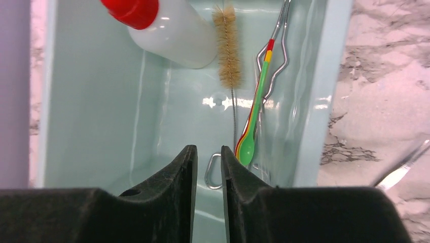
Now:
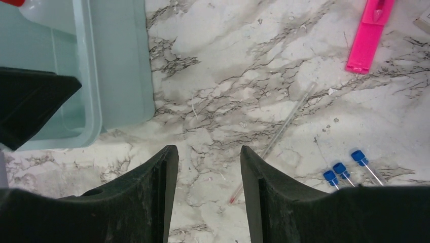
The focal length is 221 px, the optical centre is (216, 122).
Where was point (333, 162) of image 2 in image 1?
out of view
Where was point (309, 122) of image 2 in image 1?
out of view
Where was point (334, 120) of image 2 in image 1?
out of view
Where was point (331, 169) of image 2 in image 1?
out of view
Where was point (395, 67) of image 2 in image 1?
out of view
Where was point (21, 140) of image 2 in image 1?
moved
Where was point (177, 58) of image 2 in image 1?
[339, 143]
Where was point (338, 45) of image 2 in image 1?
out of view
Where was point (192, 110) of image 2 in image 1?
hidden
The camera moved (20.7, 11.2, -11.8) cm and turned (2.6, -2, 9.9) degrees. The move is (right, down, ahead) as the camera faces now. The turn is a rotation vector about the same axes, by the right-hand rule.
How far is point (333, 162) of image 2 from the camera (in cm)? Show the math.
Same point in image 1: out of view, so can't triangulate
Estimated depth ≈ 28.1 cm
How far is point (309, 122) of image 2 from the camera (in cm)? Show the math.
Same point in image 1: out of view, so can't triangulate
Estimated depth ≈ 28.8 cm
